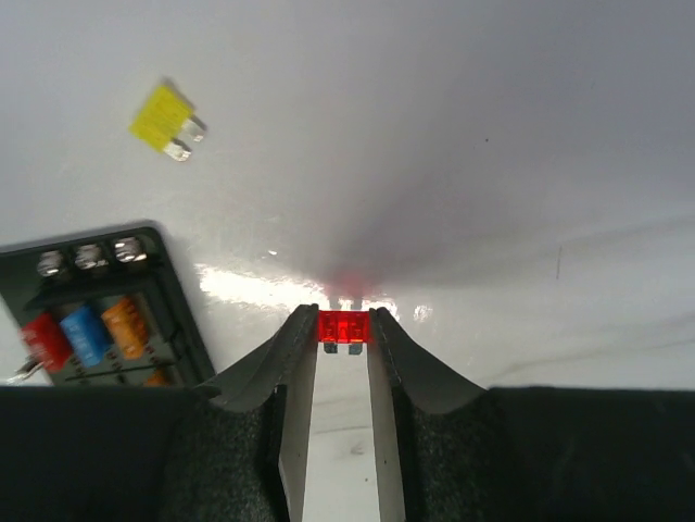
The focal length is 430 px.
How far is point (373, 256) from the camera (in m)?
0.159
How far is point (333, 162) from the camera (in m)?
0.145
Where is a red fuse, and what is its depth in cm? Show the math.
Position in the image: (339, 326)
Endpoints: (344, 311), (344, 343)
Apparent span = 343 - 311 = 32 px
Real span ≈ 1.0 cm
Distance = focal length × real span / apparent span = 430 × 1.0 / 32 = 13.4 cm
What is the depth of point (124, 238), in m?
0.153
